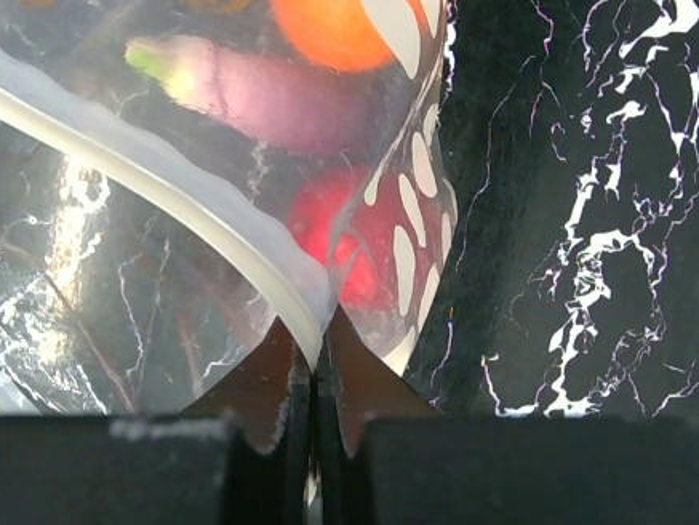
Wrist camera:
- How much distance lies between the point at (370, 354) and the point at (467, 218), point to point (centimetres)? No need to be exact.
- About 28 cm.
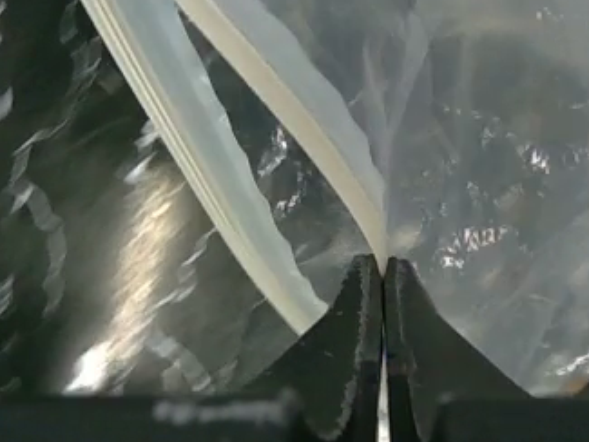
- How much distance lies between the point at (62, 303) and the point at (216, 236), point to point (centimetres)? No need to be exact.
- About 7 cm.
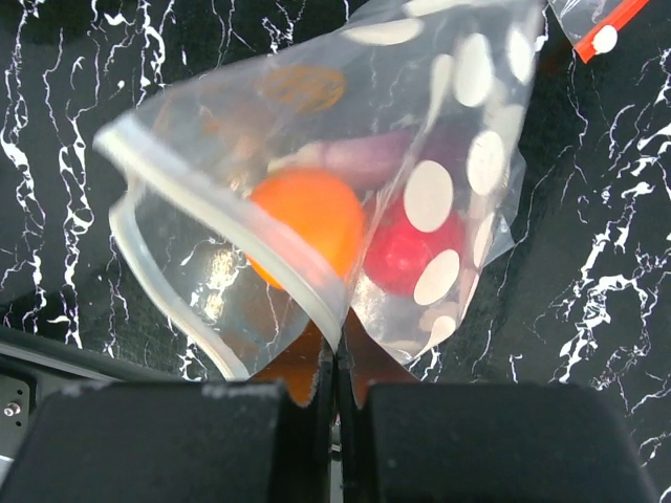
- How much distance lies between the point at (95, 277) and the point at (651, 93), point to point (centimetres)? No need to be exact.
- About 49 cm.
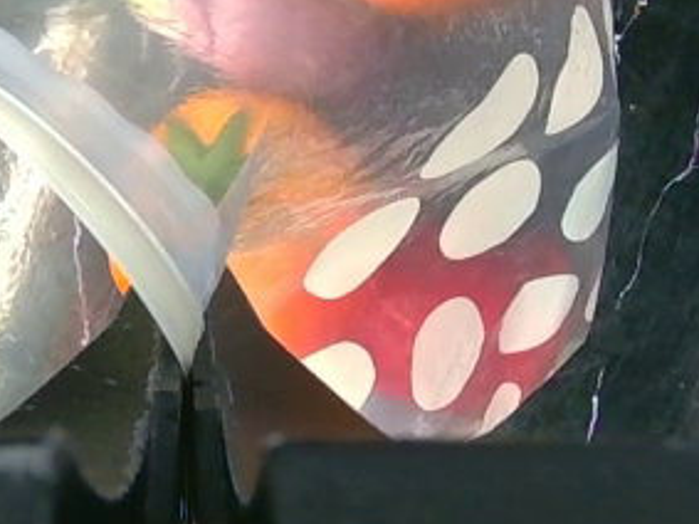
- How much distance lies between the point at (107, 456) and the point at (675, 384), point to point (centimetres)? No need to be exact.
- About 33 cm.
